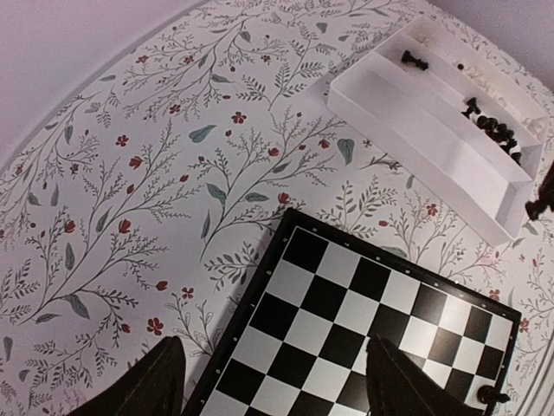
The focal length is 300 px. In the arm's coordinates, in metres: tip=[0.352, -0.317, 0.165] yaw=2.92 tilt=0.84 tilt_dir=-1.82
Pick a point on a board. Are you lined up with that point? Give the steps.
Board: pixel (325, 290)
Going straight down, the gripper lands at: (272, 334)
Gap right in the image ≈ 0.045 m
Gap up in the image ≈ 0.036 m
Image right, in the arm's axes = (cos(yaw), sin(yaw)) = (cos(2.92), sin(2.92)) = (-0.976, 0.220)
Image up, in the arm's axes = (-sin(yaw), cos(yaw)) = (-0.220, -0.976)
Move = gap right * image right + gap up * image up = 0.045 * (-0.976, 0.220) + 0.036 * (-0.220, -0.976) = (-0.052, -0.025) m
Goal = tip + move = (0.352, -0.317) + (-0.052, -0.025) = (0.300, -0.342) m
Distance to move = sqrt((-0.052)^2 + (-0.025)^2) = 0.058 m
Lined up (within 0.02 m)? 0.058 >= 0.02, so no
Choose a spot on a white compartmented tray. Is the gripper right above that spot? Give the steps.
White compartmented tray: pixel (407, 108)
Going straight down, the gripper lands at: (272, 334)
Gap right in the image ≈ 0.170 m
Gap up in the image ≈ 0.247 m
Image right, in the arm's axes = (cos(yaw), sin(yaw)) = (cos(2.92), sin(2.92)) = (-0.976, 0.220)
Image up, in the arm's axes = (-sin(yaw), cos(yaw)) = (-0.220, -0.976)
Move = gap right * image right + gap up * image up = 0.170 * (-0.976, 0.220) + 0.247 * (-0.220, -0.976) = (-0.220, -0.204) m
Goal = tip + move = (0.352, -0.317) + (-0.220, -0.204) = (0.132, -0.521) m
Distance to move = sqrt((-0.220)^2 + (-0.204)^2) = 0.300 m
Lined up (within 0.02 m)? 0.300 >= 0.02, so no
